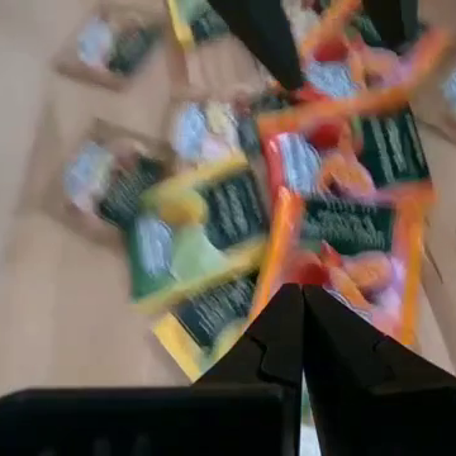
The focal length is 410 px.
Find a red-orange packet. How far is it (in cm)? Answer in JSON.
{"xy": [345, 246], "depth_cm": 18.1}
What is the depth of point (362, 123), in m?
0.204
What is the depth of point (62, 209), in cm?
23.9
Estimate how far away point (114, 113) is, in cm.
26.4
